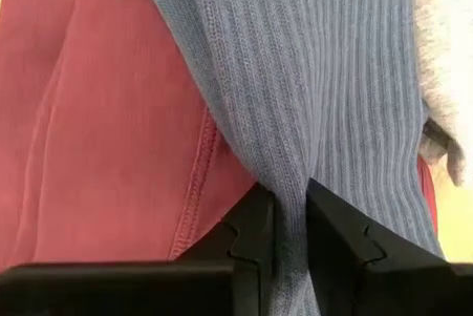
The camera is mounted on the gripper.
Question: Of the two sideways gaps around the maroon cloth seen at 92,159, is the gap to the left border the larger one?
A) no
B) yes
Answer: A

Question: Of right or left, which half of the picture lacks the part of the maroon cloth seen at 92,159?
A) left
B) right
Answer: B

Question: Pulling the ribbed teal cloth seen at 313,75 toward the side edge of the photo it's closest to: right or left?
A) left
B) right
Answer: B

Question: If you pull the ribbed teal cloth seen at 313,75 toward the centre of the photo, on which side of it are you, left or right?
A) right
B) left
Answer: B

